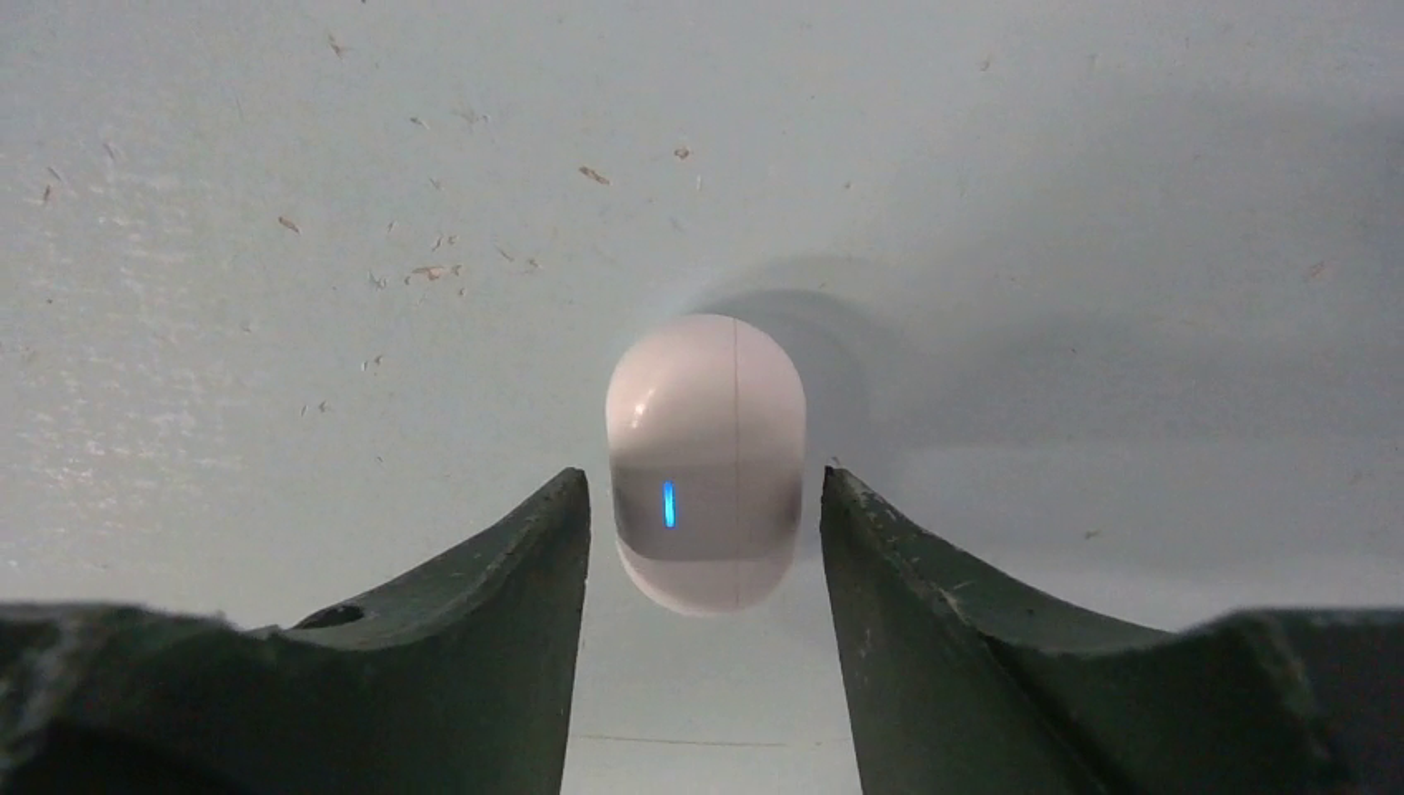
Prompt: What's the camera depth reading for the white oval plastic charging case near x=704, y=401?
A. 25.5 centimeters
B. 50.4 centimeters
C. 12.9 centimeters
Response: C

Prompt: How wide is the white oval plastic charging case near x=704, y=401 where the fingers would close on it?
A. 2.0 centimeters
B. 3.7 centimeters
Response: B

Prompt: How long would the white oval plastic charging case near x=704, y=401 be if I held it up to a ruler?
A. 9.3 centimeters
B. 6.0 centimeters
C. 3.8 centimeters
D. 14.6 centimeters
Response: B

